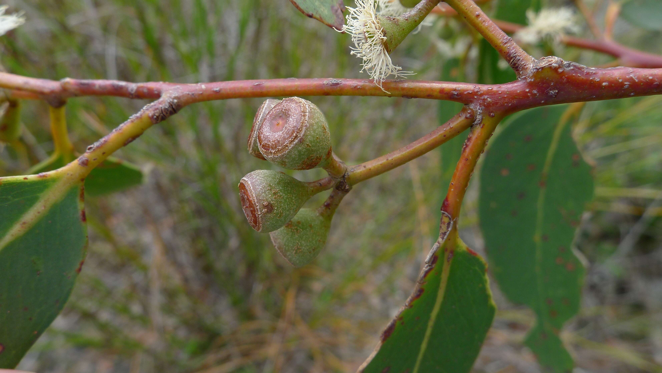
Tell me the width of the green gum nut at (295, 135) in the real world. Report lengths in centimetres. Tell me briefly. Answer: Measured across, the green gum nut at (295, 135) comes to 1.0 centimeters.
Could you tell me how long the red-brown stem at (412, 148) is in the real world in centimetres? Tell me briefly. Answer: Physically, the red-brown stem at (412, 148) is about 2.0 centimeters in length.
